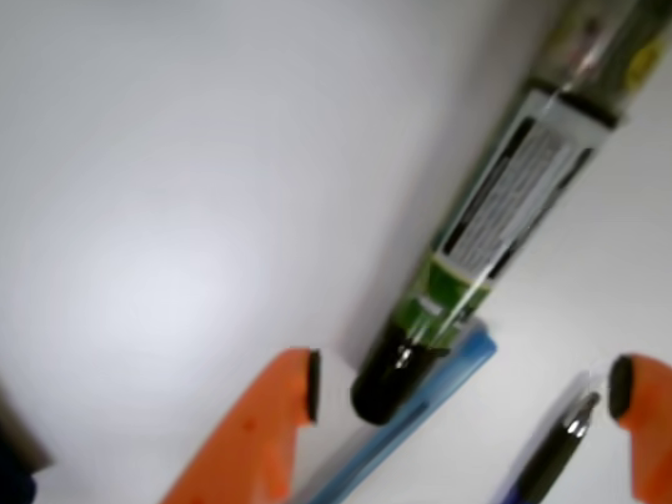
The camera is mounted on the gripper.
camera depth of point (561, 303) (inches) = 5
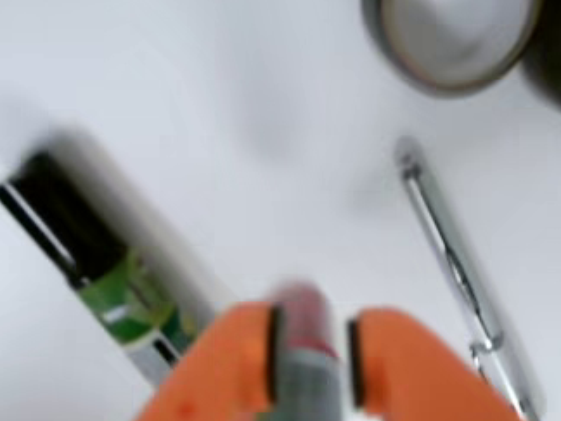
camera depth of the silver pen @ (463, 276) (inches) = 8
